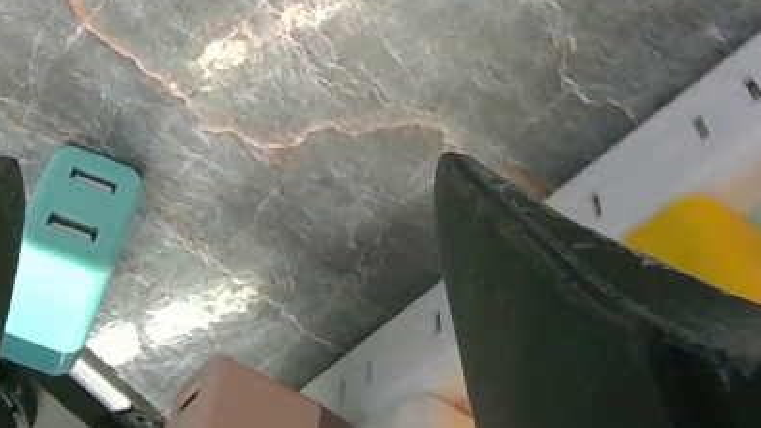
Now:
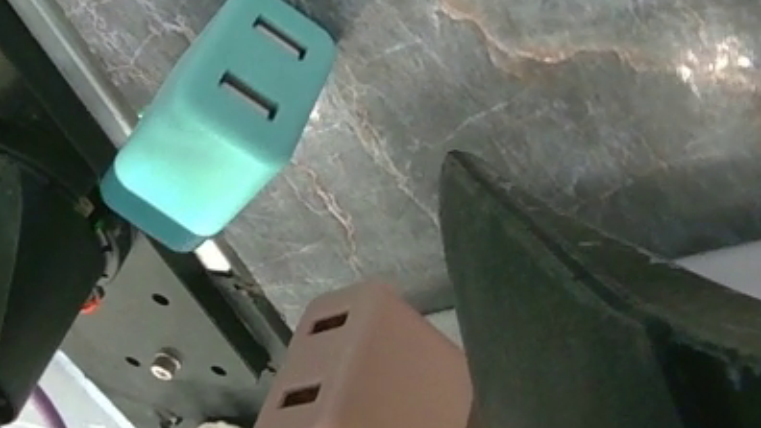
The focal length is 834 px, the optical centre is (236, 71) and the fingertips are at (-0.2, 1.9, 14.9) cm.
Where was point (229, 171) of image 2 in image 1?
[70, 285]
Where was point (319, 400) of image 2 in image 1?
out of view
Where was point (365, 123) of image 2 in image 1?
[188, 235]
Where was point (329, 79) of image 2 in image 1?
[144, 205]
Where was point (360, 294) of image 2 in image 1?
[208, 369]
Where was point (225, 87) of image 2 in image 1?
[53, 224]
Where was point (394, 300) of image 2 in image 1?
[247, 370]
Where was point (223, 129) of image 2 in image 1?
[56, 253]
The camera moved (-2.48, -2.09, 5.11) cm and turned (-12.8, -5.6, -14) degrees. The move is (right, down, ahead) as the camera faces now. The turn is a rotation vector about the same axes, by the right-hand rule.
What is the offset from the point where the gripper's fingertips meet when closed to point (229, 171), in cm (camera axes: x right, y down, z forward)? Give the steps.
In image 1: (70, 285)
Lens distortion: small
Corrected for the turn = (70, 285) rotated by (12.8, 5.6, 14) degrees = (134, 60)
Parallax in y = 60 - 171 = -111 px
Pixels from centre = 60 - 71 = -11 px
Depth = (focal length * move down - pixels from centre * move ahead) / parallax = (834 * (-2.09) - (-11) * 5.11) / (-111) = (-1743.06 - (-56.21)) / (-111) = -1686.85 / (-111) = 15.2 cm
Right of the camera = (x - centre x) * depth / focal length = (229 - 236) * 15.2 / 834 = -0.1 cm
Down from the camera = (y - centre y) * depth / focal length = (171 - 71) * 15.2 / 834 = 1.8 cm
From the fingertips = (right, down, depth) - fingertips = (-0.1, 1.8, 15.2) - (-0.2, 1.9, 14.9) = (0.1, -0.1, 0.3) cm
Between the fingers? yes
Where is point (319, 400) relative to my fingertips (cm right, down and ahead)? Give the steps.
In image 1: out of view, so can't triangulate
Depth by eye ~ 15.9 cm
Right of the camera = (x - centre x) * depth / focal length = (319 - 236) * 15.9 / 834 = 1.6 cm
Down from the camera = (y - centre y) * depth / focal length = (400 - 71) * 15.9 / 834 = 6.3 cm
From the fingertips = (right, down, depth) - fingertips = (1.6, 6.3, 15.9) - (-0.2, 1.9, 14.9) = (1.8, 4.4, 1.0) cm
Between the fingers? no
